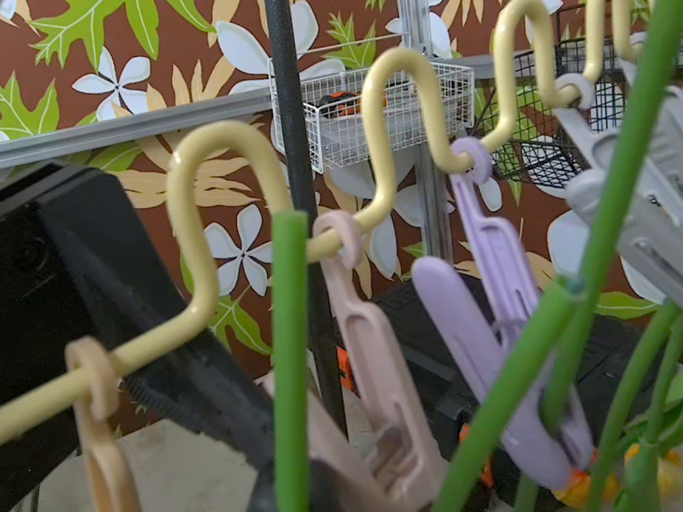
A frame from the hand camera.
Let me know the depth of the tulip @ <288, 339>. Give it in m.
0.073 m
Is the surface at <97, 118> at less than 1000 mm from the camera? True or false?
True
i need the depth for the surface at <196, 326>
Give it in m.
0.100 m
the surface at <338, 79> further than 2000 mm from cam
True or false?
False
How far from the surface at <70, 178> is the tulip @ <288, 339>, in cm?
8.4 cm
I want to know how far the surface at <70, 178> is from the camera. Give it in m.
0.120 m
